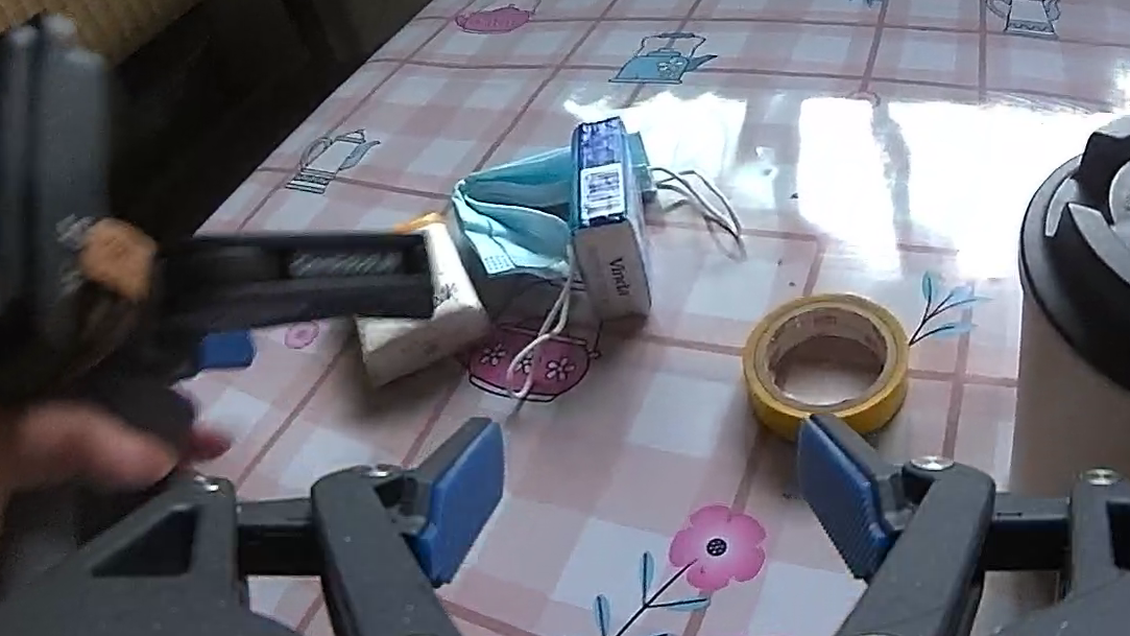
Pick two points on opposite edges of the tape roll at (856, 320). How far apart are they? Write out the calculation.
Actual span ~ 5.8 cm
Opposite edges: (744, 372), (905, 359)
Apparent span = sqrt((905 - 744)**2 + (372 - 359)**2) = 162 px
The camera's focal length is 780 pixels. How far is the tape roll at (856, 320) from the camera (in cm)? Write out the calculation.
Depth = focal length * actual span / apparent span = 780 * 5.8 / 162 = 27.9 cm
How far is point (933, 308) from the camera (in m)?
0.293
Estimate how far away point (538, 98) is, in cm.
46.9
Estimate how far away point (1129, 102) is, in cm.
36.0
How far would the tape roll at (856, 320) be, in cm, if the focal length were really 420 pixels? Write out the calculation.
Depth = focal length * actual span / apparent span = 420 * 5.8 / 162 = 15.0 cm
